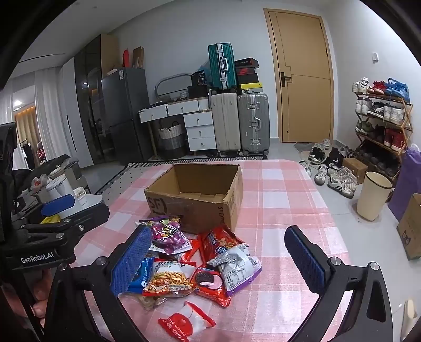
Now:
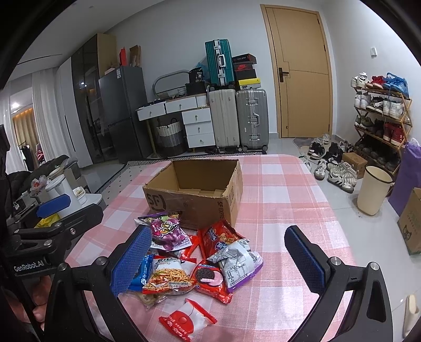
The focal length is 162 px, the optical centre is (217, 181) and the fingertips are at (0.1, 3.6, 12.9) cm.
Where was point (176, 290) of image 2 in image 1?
[176, 292]
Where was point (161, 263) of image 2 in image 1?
[162, 266]
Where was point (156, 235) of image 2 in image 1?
[157, 239]
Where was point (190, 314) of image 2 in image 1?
[189, 317]
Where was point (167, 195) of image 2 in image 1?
[168, 199]
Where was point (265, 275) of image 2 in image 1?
[263, 279]
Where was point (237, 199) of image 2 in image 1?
[238, 204]
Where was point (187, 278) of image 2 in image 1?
[187, 281]
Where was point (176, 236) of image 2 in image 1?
[177, 240]
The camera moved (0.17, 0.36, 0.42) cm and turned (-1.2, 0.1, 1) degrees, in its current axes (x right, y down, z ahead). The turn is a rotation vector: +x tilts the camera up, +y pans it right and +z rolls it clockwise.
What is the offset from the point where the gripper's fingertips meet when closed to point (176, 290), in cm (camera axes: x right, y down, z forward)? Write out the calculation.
In image 1: (176, 292)
Lens distortion: too large to triangulate
Depth by eye ≈ 19.6 cm
Right of the camera ≈ -6.1 cm
Down from the camera ≈ 16.1 cm
From the fingertips = (right, down, depth) - fingertips = (-6.1, 16.1, 19.6) - (0.1, 3.6, 12.9) = (-6.2, 12.5, 6.7) cm
Between the fingers? no
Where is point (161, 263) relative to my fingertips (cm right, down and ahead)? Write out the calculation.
In image 1: (162, 266)
Lens distortion: too large to triangulate
Depth by eye ≈ 23.0 cm
Right of the camera ≈ -9.2 cm
Down from the camera ≈ 13.3 cm
From the fingertips = (right, down, depth) - fingertips = (-9.2, 13.3, 23.0) - (0.1, 3.6, 12.9) = (-9.3, 9.7, 10.1) cm
Between the fingers? no
